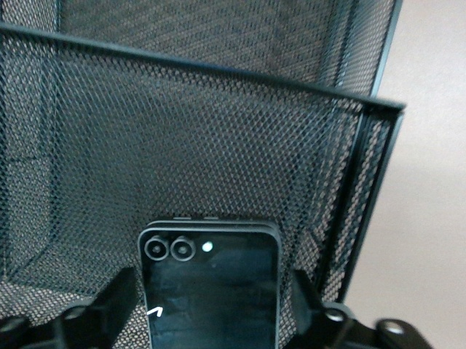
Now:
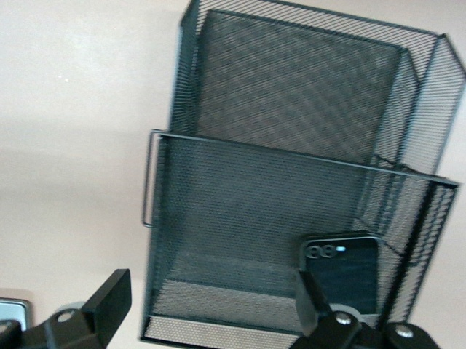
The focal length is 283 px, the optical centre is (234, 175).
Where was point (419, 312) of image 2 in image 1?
hidden
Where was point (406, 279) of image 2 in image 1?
[324, 296]
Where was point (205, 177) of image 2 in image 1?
[76, 140]
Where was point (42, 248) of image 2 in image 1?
out of view
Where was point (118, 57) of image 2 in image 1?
out of view
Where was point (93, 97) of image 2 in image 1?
out of view
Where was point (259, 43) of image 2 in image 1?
out of view
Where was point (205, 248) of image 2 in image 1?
[87, 241]
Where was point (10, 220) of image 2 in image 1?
out of view
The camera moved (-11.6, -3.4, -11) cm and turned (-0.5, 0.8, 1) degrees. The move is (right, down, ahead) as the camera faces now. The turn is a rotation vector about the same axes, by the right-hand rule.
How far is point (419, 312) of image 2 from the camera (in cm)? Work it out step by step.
In image 1: hidden, so can't triangulate
Estimated depth ≈ 43.7 cm
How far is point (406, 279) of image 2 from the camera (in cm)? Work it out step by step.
In image 1: (324, 296)
Lens distortion: small
Without the rotation = (324, 296) rotated by (0.5, -0.8, -1) degrees = (321, 291)
Parallax in x = 321 - 406 = -85 px
Pixels from centre = 321 - 234 = 87 px
Depth = (focal length × move right - pixels from centre × move ahead) / parallax = (283 × (-11.6) - 87 × (-11)) / (-85) = (-3282.8 - (-957)) / (-85) = -2325.8 / (-85) = 27.4 cm
